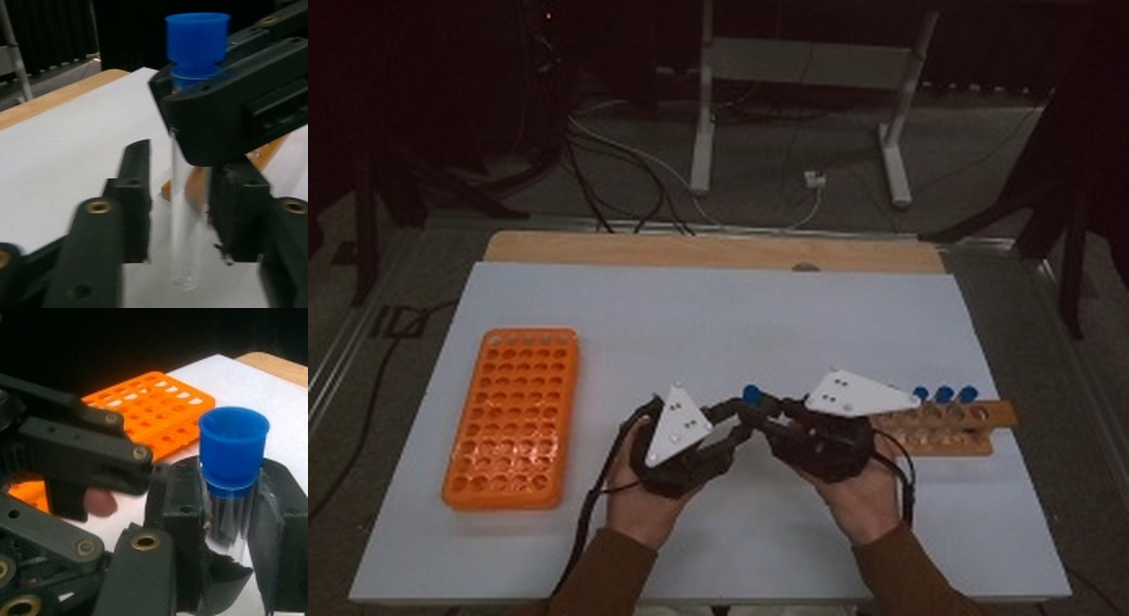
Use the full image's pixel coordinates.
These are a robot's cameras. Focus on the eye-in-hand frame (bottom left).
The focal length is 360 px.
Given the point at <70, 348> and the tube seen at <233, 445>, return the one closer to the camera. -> tube seen at <233, 445>
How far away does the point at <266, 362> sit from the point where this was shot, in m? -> 0.613
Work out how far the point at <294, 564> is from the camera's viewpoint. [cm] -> 7.2
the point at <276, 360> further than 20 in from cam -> Yes
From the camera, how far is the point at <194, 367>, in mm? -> 590
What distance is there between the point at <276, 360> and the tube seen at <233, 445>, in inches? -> 24.3
